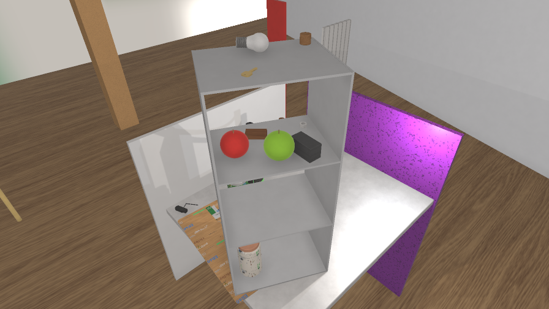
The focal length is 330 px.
Give me the depth of the surface at (348, 185). Measure in cm. Format: JSON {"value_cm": 142.8}
What's the camera depth reading for the surface at (264, 269)? Measure in cm. Format: JSON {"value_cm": 109.5}
distance from camera to the bulb @ (253, 42)? Measure in cm. Format: JSON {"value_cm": 74.6}
If you stretched a string from the block @ (256, 133) straight to the jar @ (250, 259), how long would it be? Measure in cm. Format: JSON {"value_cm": 40.4}
